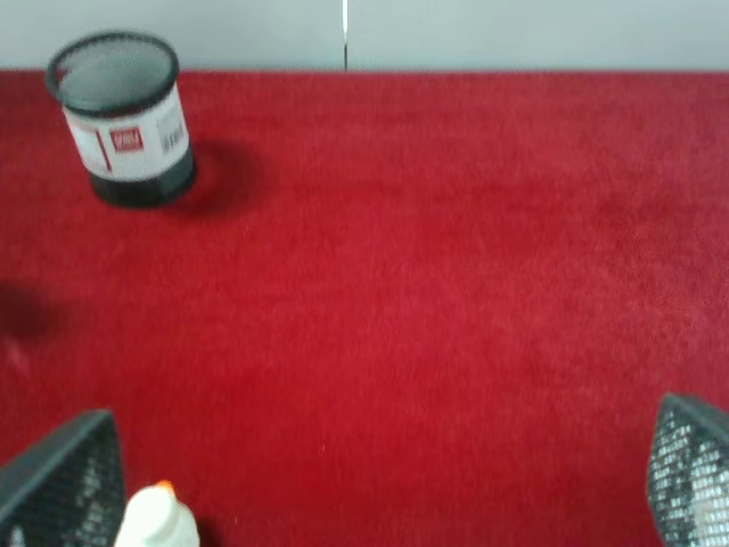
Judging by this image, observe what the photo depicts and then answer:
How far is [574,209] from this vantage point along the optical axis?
1.771 ft

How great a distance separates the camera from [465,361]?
44.8 cm

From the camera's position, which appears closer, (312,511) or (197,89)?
(312,511)

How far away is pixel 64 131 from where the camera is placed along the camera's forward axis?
0.594 m

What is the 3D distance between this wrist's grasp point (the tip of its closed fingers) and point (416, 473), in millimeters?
293

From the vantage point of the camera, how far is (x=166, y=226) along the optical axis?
1.722 ft

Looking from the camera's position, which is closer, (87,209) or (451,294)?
(451,294)

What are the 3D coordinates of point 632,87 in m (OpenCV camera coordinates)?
(0.251, -0.177, 0.643)

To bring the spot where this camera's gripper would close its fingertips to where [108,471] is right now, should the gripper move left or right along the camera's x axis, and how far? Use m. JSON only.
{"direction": "left", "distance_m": 0.045}

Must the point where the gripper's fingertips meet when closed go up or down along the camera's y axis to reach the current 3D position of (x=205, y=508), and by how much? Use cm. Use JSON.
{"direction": "down", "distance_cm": 9.8}

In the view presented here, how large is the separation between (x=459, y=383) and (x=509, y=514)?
86mm

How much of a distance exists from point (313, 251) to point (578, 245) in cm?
19.7

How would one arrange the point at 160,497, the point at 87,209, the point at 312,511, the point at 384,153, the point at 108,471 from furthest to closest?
1. the point at 384,153
2. the point at 87,209
3. the point at 312,511
4. the point at 160,497
5. the point at 108,471

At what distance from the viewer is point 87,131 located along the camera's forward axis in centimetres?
48.1

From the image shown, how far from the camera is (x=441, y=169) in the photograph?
1.865 feet

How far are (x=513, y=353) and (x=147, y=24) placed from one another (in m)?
0.444

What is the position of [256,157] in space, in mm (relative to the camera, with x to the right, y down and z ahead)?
(-88, -101, 576)

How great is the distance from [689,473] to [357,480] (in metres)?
0.307

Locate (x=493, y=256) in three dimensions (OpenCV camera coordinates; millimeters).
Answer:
(98, -16, 507)

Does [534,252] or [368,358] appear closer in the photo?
[368,358]

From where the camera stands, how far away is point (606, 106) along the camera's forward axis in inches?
24.61

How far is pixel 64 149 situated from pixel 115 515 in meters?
0.531

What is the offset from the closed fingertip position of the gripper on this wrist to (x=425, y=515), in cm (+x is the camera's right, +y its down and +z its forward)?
(3.1, 10.1, 26.4)

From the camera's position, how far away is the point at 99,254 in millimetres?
506

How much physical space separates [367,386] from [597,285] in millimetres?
185

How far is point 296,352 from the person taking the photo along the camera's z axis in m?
0.452

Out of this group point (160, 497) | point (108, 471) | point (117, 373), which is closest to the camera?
point (108, 471)
